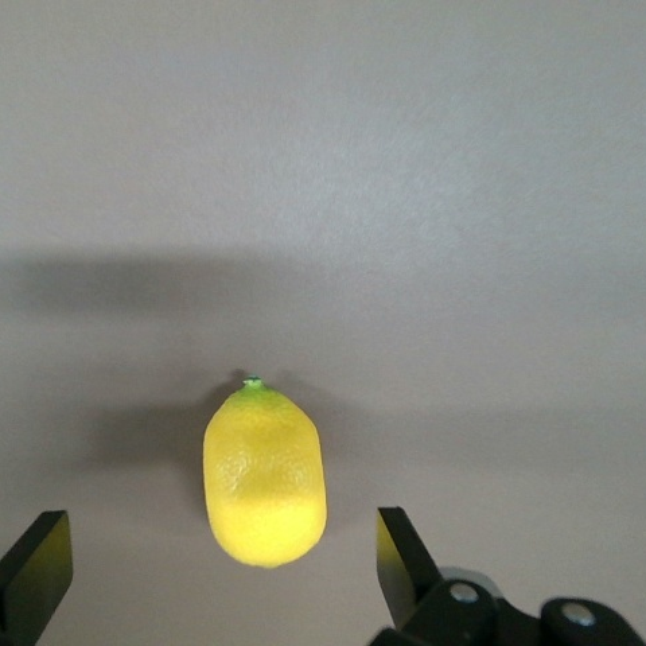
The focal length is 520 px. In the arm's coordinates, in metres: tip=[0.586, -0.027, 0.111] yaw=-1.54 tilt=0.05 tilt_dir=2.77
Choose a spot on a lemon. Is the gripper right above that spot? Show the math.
Lemon: pixel (265, 471)
Spot straight below the gripper: (234, 443)
Gap right in the picture ≈ 0.014 m
Gap up in the picture ≈ -0.010 m
Picture right, in the arm's axes = (cos(yaw), sin(yaw)) = (cos(-1.54), sin(-1.54)) = (0.031, -1.000)
Picture up, in the arm's axes = (-sin(yaw), cos(yaw)) = (1.000, 0.031)
Move = gap right × picture right + gap up × picture up = 0.014 × (0.031, -1.000) + (-0.010) × (1.000, 0.031) = (-0.010, -0.014) m
New position = tip + move = (0.586, -0.027) + (-0.010, -0.014) = (0.576, -0.041) m
Length of the move = √((-0.010)² + (-0.014)²) = 0.017 m
Lined up (within 0.02 m)? 0.017 < 0.02, so yes
